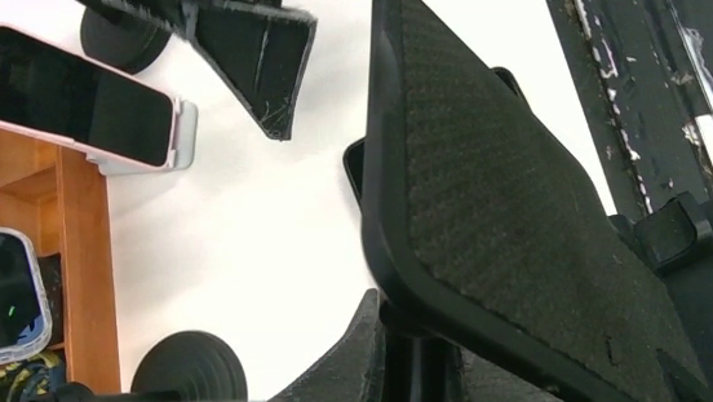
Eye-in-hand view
Prompt: Can you tell how far the black phone stand at (x=479, y=217) is from the camera, in inches? Roughly is fine. Leave out the unit.
Response: 3

